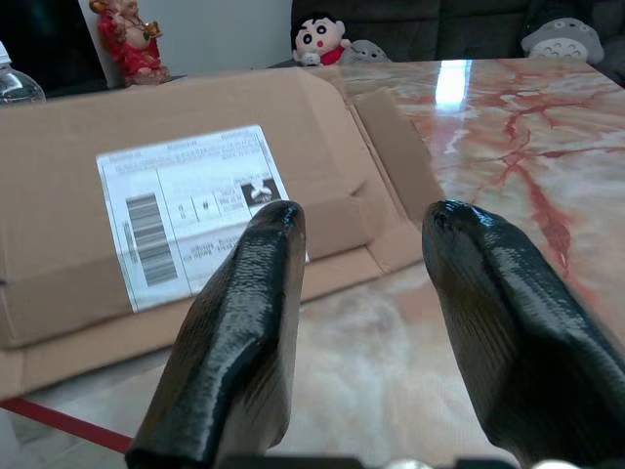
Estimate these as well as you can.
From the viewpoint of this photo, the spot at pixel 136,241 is 0.205 meters away.
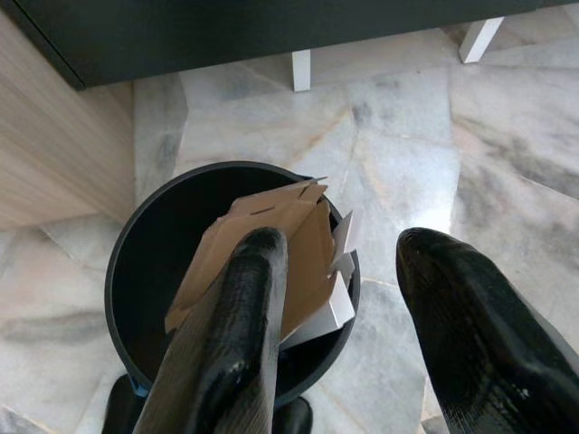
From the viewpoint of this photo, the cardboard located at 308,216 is 0.417 meters away.
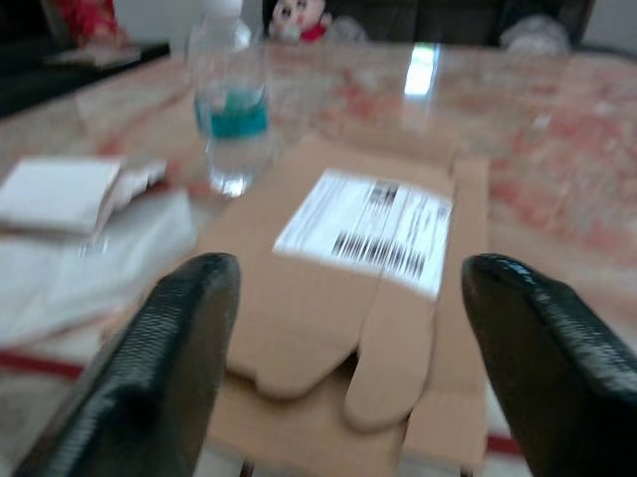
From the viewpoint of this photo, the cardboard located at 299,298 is 0.206 meters away.
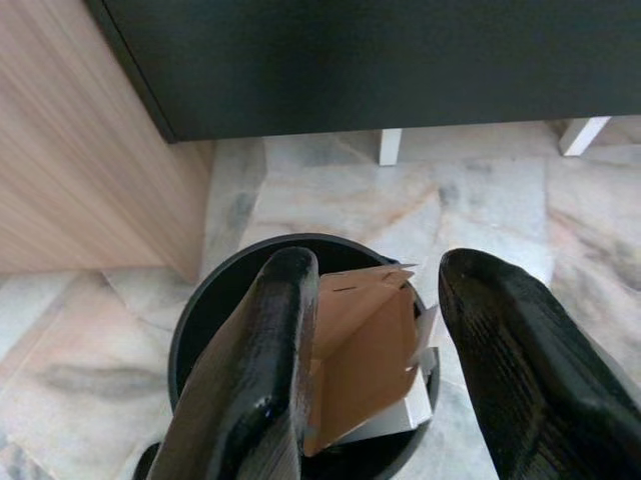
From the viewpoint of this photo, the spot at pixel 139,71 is 0.517 meters away.
